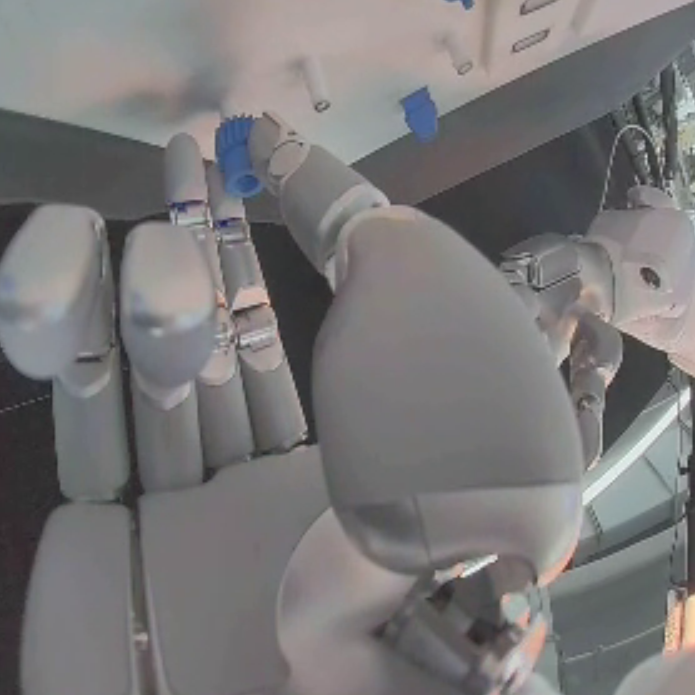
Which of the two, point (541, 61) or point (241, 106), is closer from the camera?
point (241, 106)

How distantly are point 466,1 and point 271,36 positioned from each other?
7.1 centimetres

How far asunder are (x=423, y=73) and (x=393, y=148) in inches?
4.54

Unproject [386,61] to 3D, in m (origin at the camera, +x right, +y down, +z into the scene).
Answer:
(0.022, -0.111, 0.140)

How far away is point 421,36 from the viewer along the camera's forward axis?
0.128m

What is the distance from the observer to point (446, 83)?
18.5cm

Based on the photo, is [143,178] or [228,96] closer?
[228,96]

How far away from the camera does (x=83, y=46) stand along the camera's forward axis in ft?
0.203

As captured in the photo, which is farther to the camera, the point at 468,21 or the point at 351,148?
the point at 351,148

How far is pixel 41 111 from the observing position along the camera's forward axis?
74 millimetres

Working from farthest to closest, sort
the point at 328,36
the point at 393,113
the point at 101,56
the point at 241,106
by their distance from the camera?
the point at 393,113 > the point at 241,106 > the point at 328,36 > the point at 101,56

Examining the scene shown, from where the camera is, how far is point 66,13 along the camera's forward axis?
1.93 inches

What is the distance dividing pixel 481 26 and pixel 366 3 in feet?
0.249

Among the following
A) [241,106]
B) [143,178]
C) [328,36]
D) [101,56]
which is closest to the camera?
[101,56]

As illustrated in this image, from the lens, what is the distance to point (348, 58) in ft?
0.419

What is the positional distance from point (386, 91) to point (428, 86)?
0.033 meters

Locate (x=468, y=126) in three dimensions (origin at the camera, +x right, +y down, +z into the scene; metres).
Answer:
(0.124, -0.168, 0.289)

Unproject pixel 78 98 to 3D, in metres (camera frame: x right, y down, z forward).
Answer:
(-0.095, -0.066, 0.080)

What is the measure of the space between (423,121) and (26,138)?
0.209 m

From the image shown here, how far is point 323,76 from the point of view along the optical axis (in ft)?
0.404

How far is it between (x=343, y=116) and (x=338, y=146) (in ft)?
0.143

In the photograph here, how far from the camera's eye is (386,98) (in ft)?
0.588

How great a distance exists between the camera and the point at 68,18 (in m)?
0.051
